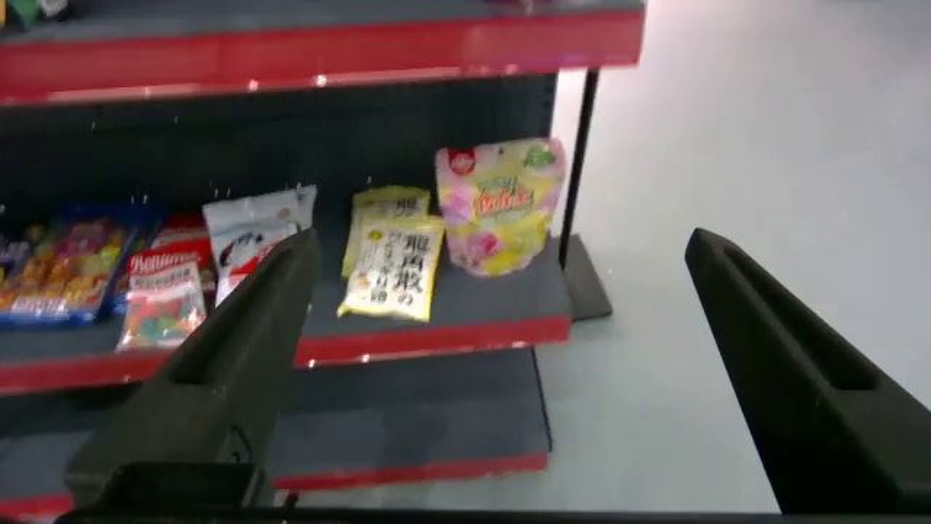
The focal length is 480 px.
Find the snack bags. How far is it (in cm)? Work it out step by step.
Pixel: (393, 270)
Edges: (358, 260), (434, 274)
Size in pixels = sqrt((434 - 358)^2 + (274 - 260)^2) = 77 px
Actual size ≈ 11.7 cm
Distance = focal length * actual size / size in pixels = 480 * 11.7 / 77 = 72.9 cm
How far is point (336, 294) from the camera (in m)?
0.713
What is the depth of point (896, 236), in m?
1.511
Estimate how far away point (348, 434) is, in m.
1.003
